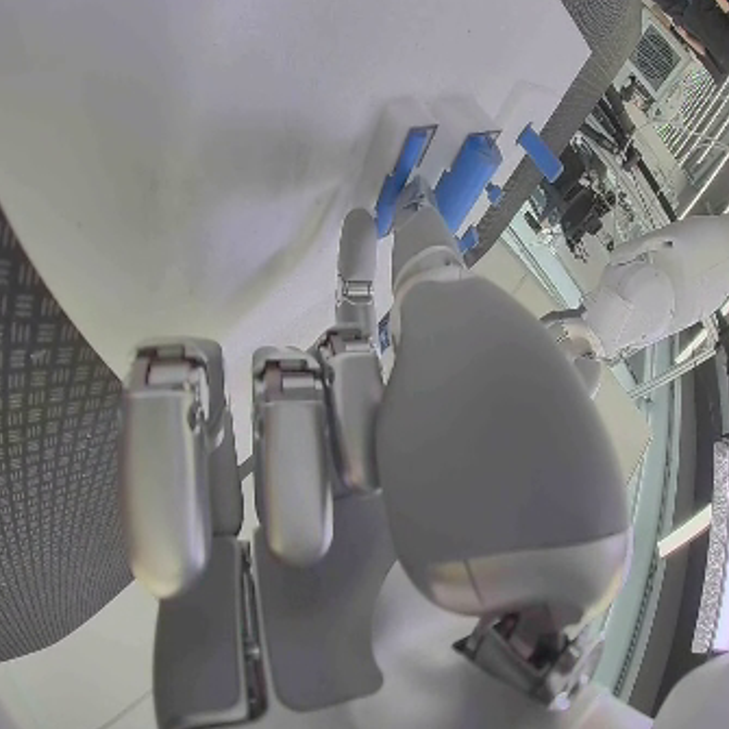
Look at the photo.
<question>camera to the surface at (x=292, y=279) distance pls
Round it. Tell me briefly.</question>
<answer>The surface at (x=292, y=279) appears at a camera distance of 13 cm.</answer>
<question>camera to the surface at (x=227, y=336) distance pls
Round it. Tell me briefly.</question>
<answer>The surface at (x=227, y=336) appears at a camera distance of 13 cm.</answer>
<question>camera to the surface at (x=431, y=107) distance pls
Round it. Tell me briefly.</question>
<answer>The surface at (x=431, y=107) appears at a camera distance of 10 cm.</answer>
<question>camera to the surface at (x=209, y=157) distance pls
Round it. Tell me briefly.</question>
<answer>The surface at (x=209, y=157) appears at a camera distance of 6 cm.</answer>
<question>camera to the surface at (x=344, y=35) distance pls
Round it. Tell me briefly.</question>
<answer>The surface at (x=344, y=35) appears at a camera distance of 6 cm.</answer>
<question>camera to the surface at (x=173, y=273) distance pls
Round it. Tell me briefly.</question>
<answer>The surface at (x=173, y=273) appears at a camera distance of 8 cm.</answer>
